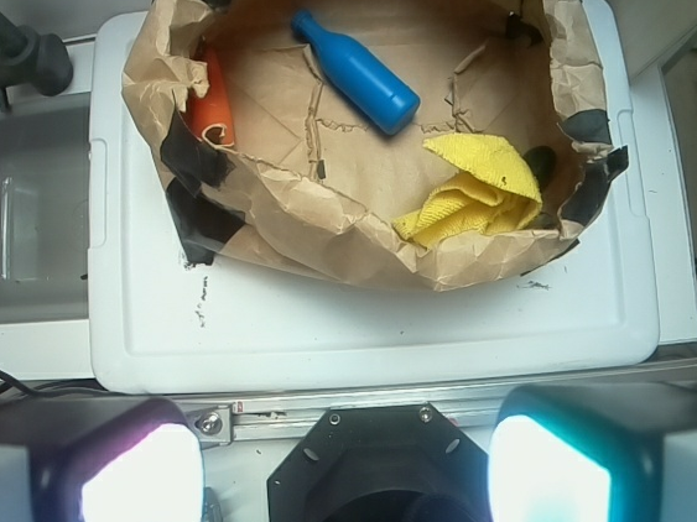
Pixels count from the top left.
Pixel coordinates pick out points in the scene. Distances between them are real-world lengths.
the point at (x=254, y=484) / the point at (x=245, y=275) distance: 6.2 inches
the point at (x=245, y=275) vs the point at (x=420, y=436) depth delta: 2.0 inches
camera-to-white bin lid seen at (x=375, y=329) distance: 12.0 inches
